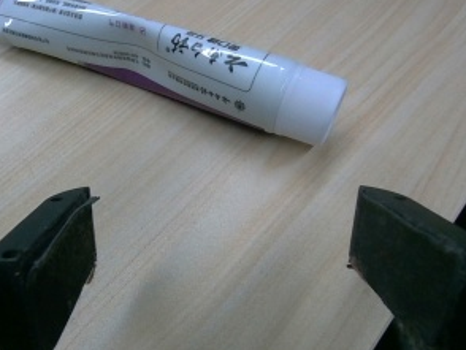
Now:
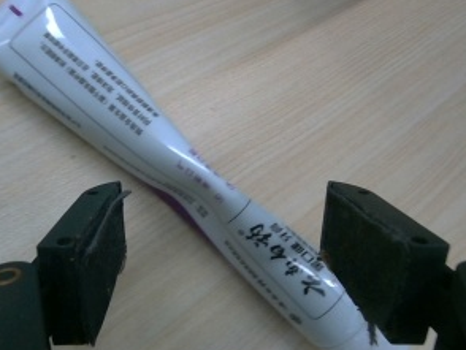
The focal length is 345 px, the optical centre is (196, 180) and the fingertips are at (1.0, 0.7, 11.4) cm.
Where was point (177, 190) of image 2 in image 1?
[124, 55]
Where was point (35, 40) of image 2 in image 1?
[10, 1]
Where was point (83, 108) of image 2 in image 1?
[45, 24]
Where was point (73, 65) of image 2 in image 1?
[34, 2]
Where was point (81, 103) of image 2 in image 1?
[43, 22]
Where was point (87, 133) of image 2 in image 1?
[54, 44]
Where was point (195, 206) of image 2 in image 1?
[141, 61]
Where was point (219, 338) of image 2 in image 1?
[192, 163]
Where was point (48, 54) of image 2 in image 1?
[18, 4]
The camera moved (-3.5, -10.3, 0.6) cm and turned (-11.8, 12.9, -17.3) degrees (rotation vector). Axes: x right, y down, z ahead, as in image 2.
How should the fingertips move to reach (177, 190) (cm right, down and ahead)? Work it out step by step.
Match in image 1: (124, 55)
Lens distortion: small
Corrected for the turn = (124, 55) rotated by (11.8, -12.9, 17.3) degrees = (86, -77)
Parallax in y = -77 - 190 = -267 px
Pixels from centre = -77 - 180 = -257 px
Depth = (focal length * move down - pixels from centre * move ahead) / parallax = (345 * (-10.3) - (-257) * 0.6) / (-267) = (-3553.5 - (-154.2)) / (-267) = -3399.3 / (-267) = 12.7 cm
Right of the camera = (x - centre x) * depth / focal length = (177 - 196) * 12.7 / 345 = -0.7 cm
Down from the camera = (y - centre y) * depth / focal length = (190 - 180) * 12.7 / 345 = 0.4 cm
From the fingertips = (right, down, depth) - fingertips = (-0.7, 0.4, 12.7) - (1.0, 0.7, 11.4) = (-1.7, -0.3, 1.3) cm
Would closing now pinch that exact spot? maybe
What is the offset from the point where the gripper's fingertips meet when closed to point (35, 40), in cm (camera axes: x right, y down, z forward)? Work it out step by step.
Match in image 1: (10, 1)
Lens distortion: small
Corrected for the turn = (10, 1) rotated by (11.8, -12.9, 17.3) degrees = (-51, -226)
Parallax in y = -226 - 40 = -266 px
Pixels from centre = -226 - 180 = -406 px
Depth = (focal length * move down - pixels from centre * move ahead) / parallax = (345 * (-10.3) - (-406) * 0.6) / (-266) = (-3553.5 - (-243.6)) / (-266) = -3309.9 / (-266) = 12.4 cm
Right of the camera = (x - centre x) * depth / focal length = (35 - 196) * 12.4 / 345 = -5.8 cm
Down from the camera = (y - centre y) * depth / focal length = (40 - 180) * 12.4 / 345 = -5.0 cm
From the fingertips = (right, down, depth) - fingertips = (-5.8, -5.0, 12.4) - (1.0, 0.7, 11.4) = (-6.8, -5.7, 1.0) cm
Would closing now pinch that exact spot? no
